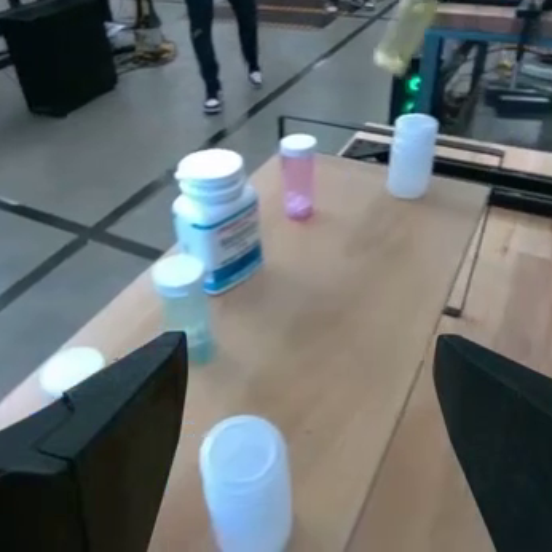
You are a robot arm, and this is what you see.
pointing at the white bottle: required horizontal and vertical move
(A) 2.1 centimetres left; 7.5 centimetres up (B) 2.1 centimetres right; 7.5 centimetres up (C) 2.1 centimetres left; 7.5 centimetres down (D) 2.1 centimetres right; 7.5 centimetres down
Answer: (C)
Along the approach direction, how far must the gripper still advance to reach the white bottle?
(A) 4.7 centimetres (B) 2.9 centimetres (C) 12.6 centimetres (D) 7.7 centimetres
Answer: (A)
